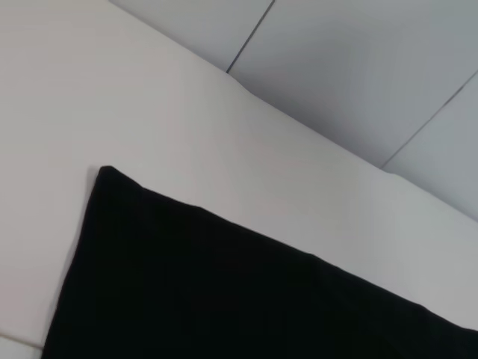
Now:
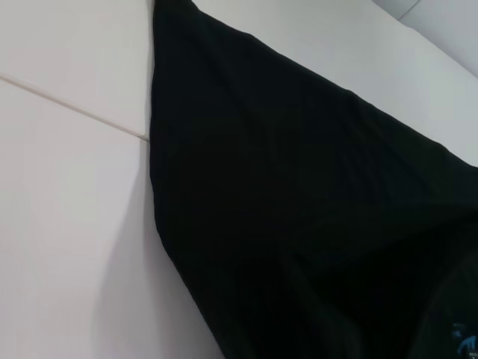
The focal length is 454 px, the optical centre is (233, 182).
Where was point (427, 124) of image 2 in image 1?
[408, 283]
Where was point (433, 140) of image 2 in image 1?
[412, 301]
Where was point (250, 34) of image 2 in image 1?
[200, 207]
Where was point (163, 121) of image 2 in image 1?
[66, 324]
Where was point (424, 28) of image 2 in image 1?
[410, 173]
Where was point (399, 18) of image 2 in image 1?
[382, 166]
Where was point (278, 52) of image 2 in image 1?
[232, 221]
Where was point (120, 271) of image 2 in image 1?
out of view
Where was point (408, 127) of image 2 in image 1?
[383, 290]
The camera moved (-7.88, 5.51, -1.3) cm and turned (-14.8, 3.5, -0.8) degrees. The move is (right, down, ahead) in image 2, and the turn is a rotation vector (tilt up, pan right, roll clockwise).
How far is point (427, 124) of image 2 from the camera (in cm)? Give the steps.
Same point in image 1: (408, 283)
Lens distortion: small
Without the rotation = (408, 283) rotated by (14.8, -3.5, 0.8) degrees = (373, 165)
Parallax in x = 373 - 427 = -54 px
Pixels from centre = 373 - 233 = 140 px
Depth = (focal length * move right - pixels from centre * move ahead) / parallax = (454 * (-7.88) - 140 * (-1.3)) / (-54) = (-3577.52 - (-182)) / (-54) = -3395.52 / (-54) = 62.9 cm
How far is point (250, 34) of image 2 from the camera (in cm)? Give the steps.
Same point in image 1: (200, 207)
Lens distortion: small
Without the rotation = (200, 207) rotated by (14.8, -3.5, 0.8) degrees = (171, 87)
Parallax in x = 171 - 250 = -79 px
Pixels from centre = 171 - 233 = -62 px
Depth = (focal length * move right - pixels from centre * move ahead) / parallax = (454 * (-7.88) - (-62) * (-1.3)) / (-79) = (-3577.52 - 80.6) / (-79) = -3658.12 / (-79) = 46.3 cm
